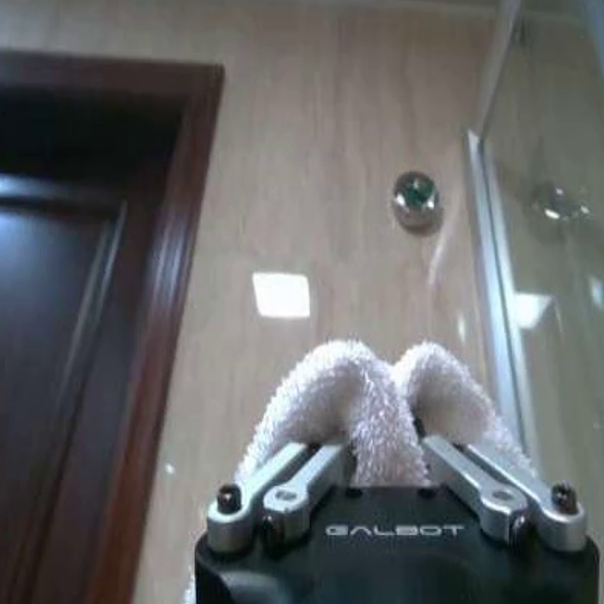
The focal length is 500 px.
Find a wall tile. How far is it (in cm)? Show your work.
Location: (284, 293)
Opposite edges: (253, 295), (310, 295)
Span in the image = 310 - 253 = 57 px
Real span ≈ 9.6 cm
Depth = focal length × real span / span in the image = 500 × 9.6 / 57 = 84.2 cm
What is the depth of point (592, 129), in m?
0.627
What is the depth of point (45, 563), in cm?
73.6
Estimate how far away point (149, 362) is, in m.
0.774
